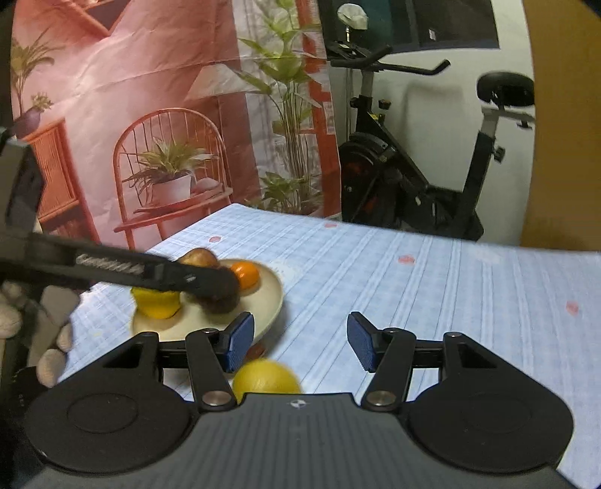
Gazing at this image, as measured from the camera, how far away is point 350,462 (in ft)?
0.121

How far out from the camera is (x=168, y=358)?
0.266 ft

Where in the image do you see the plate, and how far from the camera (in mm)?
[272,300], 330 mm

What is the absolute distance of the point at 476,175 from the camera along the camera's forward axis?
809 mm

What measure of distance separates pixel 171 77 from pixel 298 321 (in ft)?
2.910

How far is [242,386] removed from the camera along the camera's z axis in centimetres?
18.3

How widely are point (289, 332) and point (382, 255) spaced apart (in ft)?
0.646

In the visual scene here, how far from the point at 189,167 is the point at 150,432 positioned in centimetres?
98.4

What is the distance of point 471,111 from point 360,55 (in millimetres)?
553

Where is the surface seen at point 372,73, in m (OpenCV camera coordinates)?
(0.331, -0.748, 1.030)

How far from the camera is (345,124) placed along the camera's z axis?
1.312 metres

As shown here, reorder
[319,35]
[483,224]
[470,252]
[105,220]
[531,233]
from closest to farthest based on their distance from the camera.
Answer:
1. [470,252]
2. [531,233]
3. [105,220]
4. [319,35]
5. [483,224]

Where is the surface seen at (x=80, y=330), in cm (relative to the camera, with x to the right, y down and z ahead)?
(-32.6, 12.7, 32.0)

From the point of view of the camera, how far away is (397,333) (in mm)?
92

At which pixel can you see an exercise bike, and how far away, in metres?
[420, 180], 1.036 metres

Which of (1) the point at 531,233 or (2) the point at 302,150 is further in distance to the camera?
(2) the point at 302,150

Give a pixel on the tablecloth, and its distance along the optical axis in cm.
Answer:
[451,293], 31.1 cm

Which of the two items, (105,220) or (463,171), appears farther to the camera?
(463,171)

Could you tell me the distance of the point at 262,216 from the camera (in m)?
0.613

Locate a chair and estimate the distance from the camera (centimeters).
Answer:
(161, 150), 83.2 centimeters

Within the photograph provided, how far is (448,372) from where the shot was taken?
0.062m
